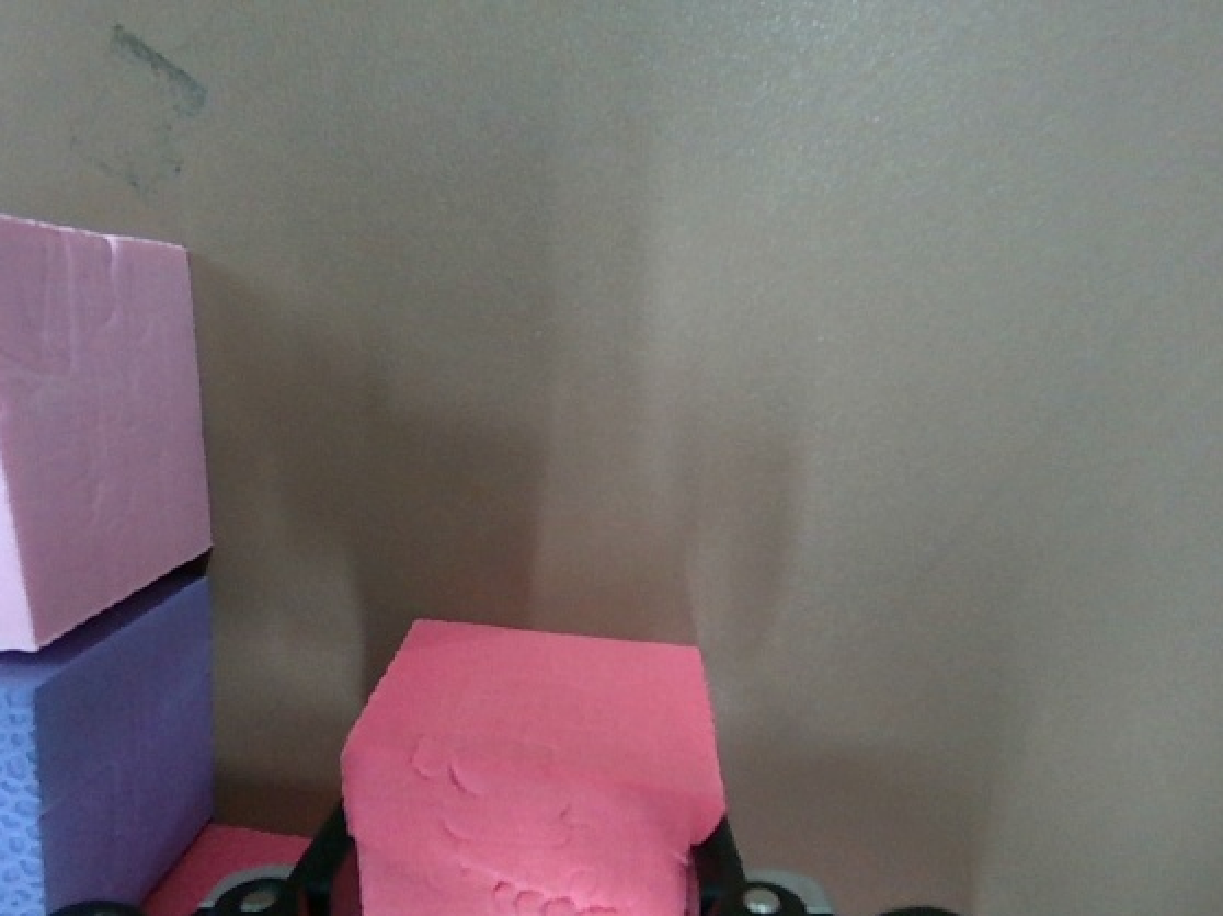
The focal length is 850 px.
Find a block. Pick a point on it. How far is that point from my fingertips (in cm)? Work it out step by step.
Where the fingertips would meet: at (532, 856), depth ≈ 16.4 cm
Block: at (36, 340), depth ≈ 12.6 cm
Ahead = object depth − fingertip depth = 12.6 − 16.4 = -3.8 cm
Right of the fingertips ≈ -7.2 cm
Down from the fingertips ≈ -9.1 cm
Distance = √(ahead² + right² + down²) = √((-3.8)² + (-7.2)² + (-9.1)²) = 12.2 cm
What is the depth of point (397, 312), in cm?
16.8
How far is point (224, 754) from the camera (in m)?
0.19
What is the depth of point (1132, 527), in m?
0.17
